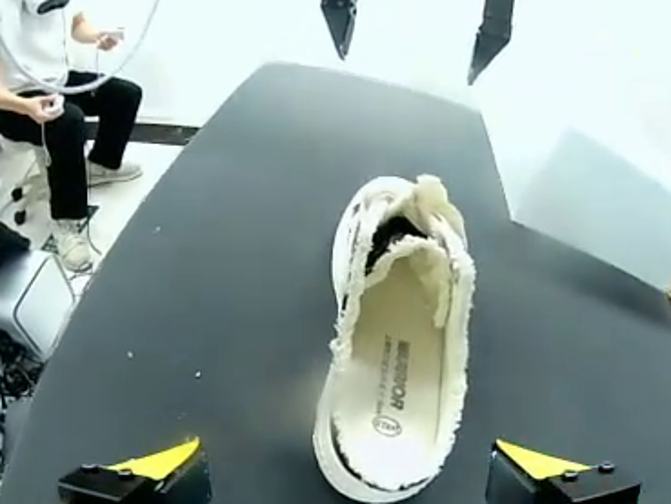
The camera is separated from the shoe at 395,339 by 23.0 centimeters.
The image puts the spot at 506,35 at a depth of 20.5 centimeters.
The depth of the spot at 397,277 is 24.2 centimeters.
Seen from the camera, the spot at 495,117 lies at a depth of 58.2 centimeters.
In this image, the depth of the spot at 320,201 is roughly 37.4 centimeters.
The spot at 139,128 lies at roughly 168.1 centimeters from the camera.
In this image, the depth of the spot at 553,201 is roughly 38.8 centimeters.
Taking depth into account, the shoe at 395,339 and the spot at 397,277 are 3.9 centimeters apart.
